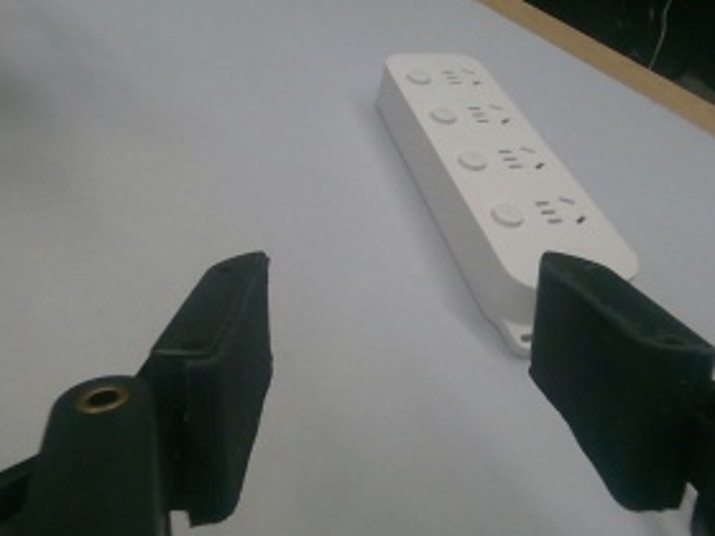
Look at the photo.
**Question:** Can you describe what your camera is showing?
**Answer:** A white power strip with four sockets and four round buttons lies on a pale surface, with my two dark gripper fingers open in the foreground.

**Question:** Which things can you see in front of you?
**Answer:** A white power strip, a pale tabletop with a wood-coloured edge, and dark gripper fingers.

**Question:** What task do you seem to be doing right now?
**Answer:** I seem to be moving my open gripper near a white power strip, perhaps to pick it up.

**Question:** Compute the depth of pixel x=647, y=100 in camera coordinates.
**Answer:** Roughly 430 millimeters.

**Question:** If you stretched a string from the power strip at x=504, y=182 straight to pixel x=478, y=315, how long would it be?
**Answer:** Roughly 68 millimeters.

**Question:** How far is the power strip at x=504, y=182 from where the picture was taken?
**Answer:** Roughly 275 millimeters.

**Question:** Pixel x=506, y=524 closer than pixel x=44, y=65?
**Answer:** Yes.

